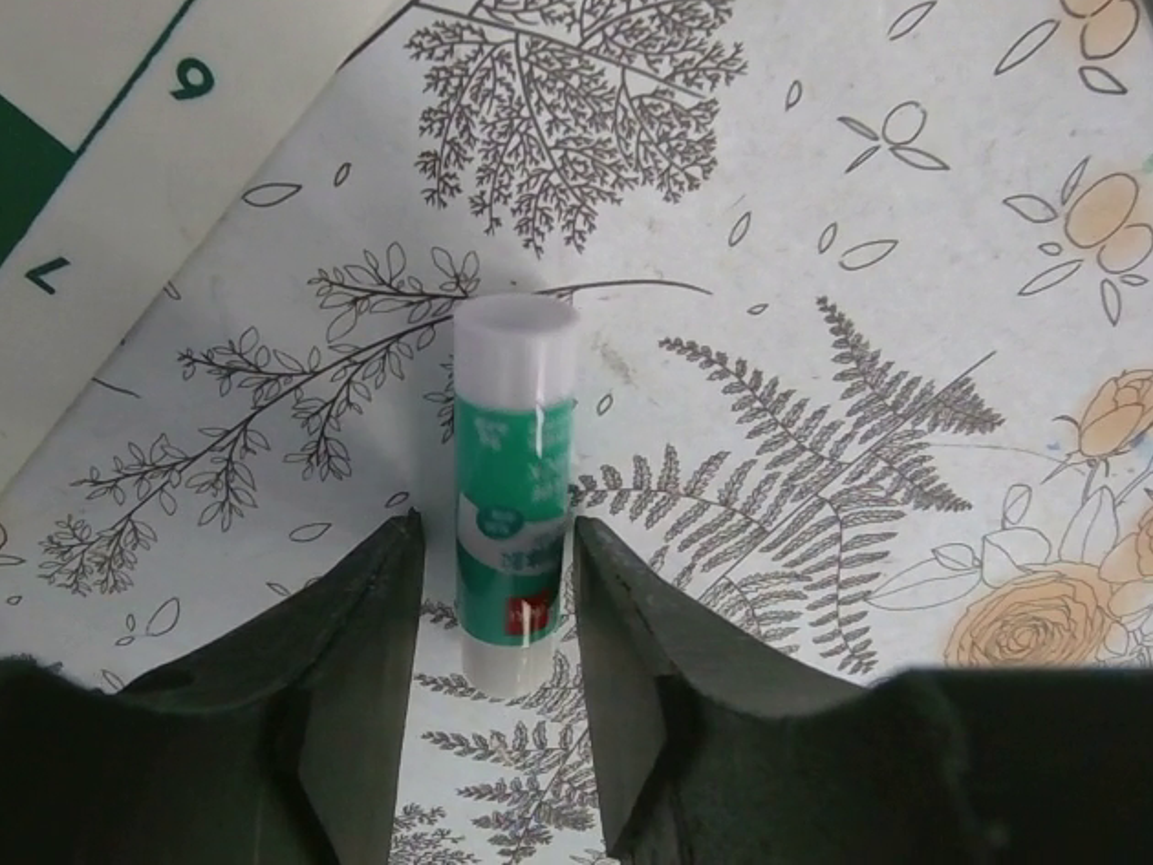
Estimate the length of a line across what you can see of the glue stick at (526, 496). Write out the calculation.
Real span: about 1.8 cm
Edges: (458, 496), (568, 496)
Span in the image = 568 - 458 = 110 px
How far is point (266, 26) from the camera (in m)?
0.109
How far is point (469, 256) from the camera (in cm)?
12.8
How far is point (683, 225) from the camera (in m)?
0.128
